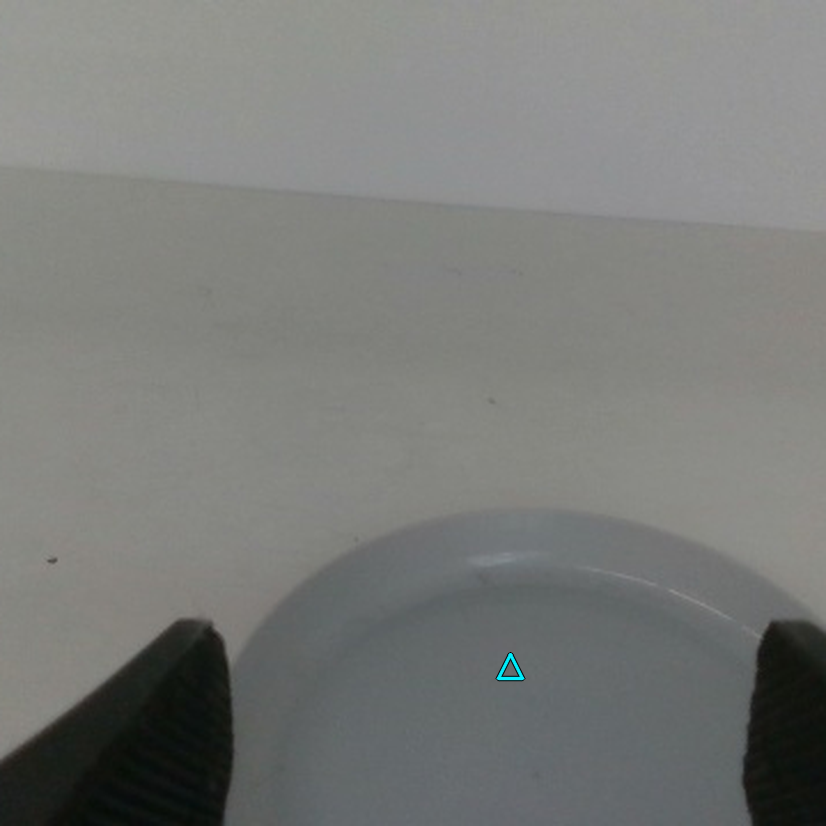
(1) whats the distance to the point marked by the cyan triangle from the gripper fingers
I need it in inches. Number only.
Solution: 7.7
